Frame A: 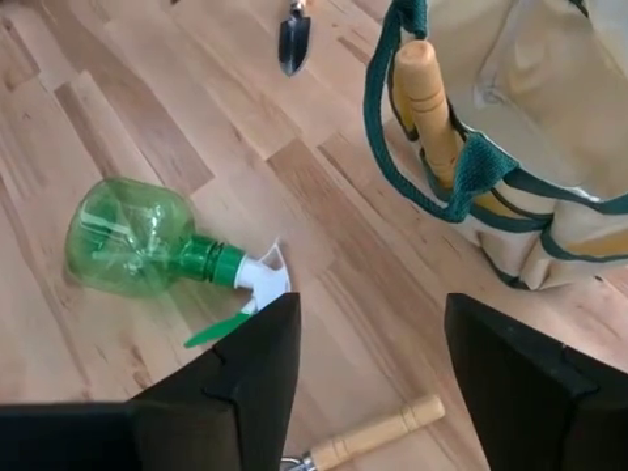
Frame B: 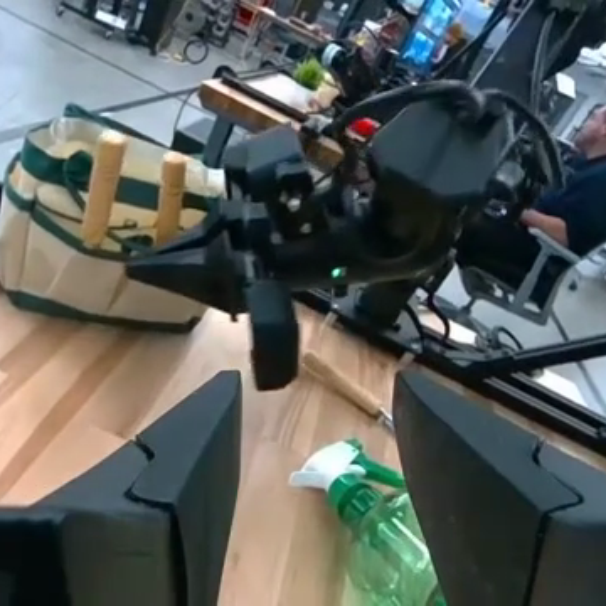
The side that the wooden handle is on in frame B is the left.
